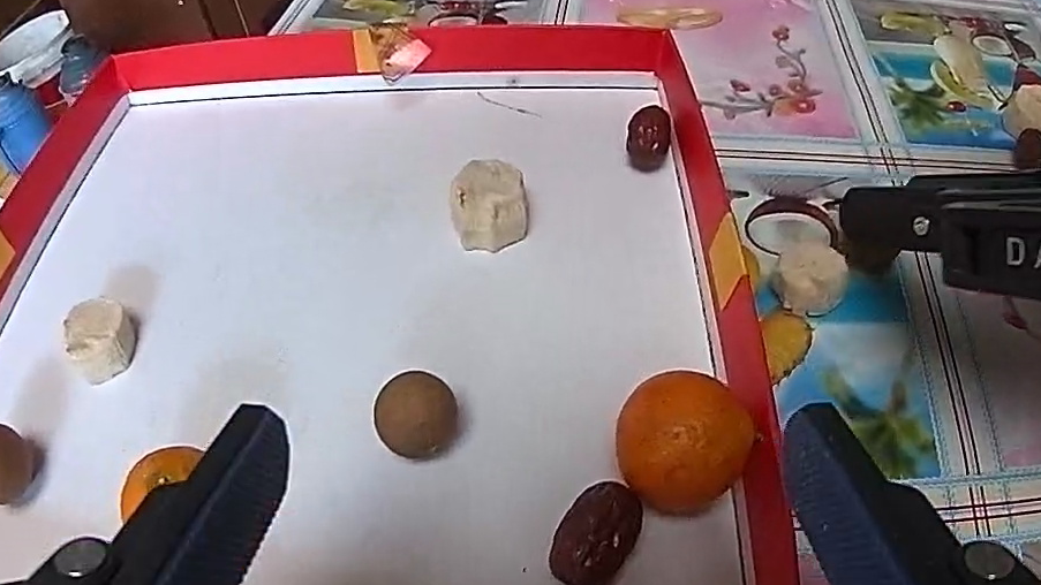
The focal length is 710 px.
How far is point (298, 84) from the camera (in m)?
0.30
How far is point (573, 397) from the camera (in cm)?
19.2
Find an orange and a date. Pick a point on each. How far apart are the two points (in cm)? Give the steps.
Orange: at (684, 431), depth ≈ 15.2 cm
Date: at (594, 540), depth ≈ 14.9 cm
Gap in the image plane ≈ 3.2 cm
Depth gap = 15.2 − 14.9 = 0.3 cm
Distance = √(gap in the image plane² + depth gap²) = √(3.2² + 0.3²) = 3.2 cm
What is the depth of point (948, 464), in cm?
16.9
